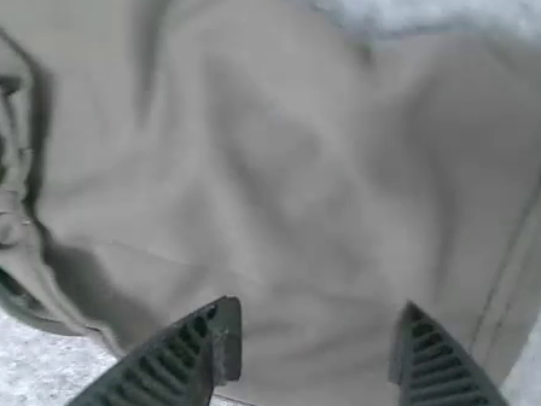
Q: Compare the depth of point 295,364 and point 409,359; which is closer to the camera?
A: point 409,359
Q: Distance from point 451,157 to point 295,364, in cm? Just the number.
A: 10.1
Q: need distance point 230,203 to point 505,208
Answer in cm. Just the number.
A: 9.8
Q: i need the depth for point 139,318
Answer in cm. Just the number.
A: 21.1
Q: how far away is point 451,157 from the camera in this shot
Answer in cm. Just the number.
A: 18.6
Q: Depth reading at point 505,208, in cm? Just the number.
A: 19.3
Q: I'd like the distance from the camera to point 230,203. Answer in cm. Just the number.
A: 19.5
